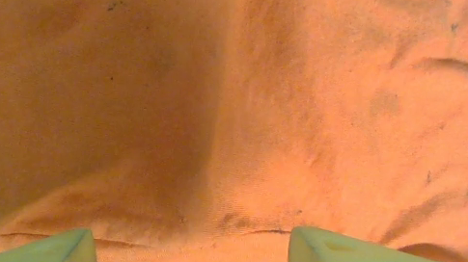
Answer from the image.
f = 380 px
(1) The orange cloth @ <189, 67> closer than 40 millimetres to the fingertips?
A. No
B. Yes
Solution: A
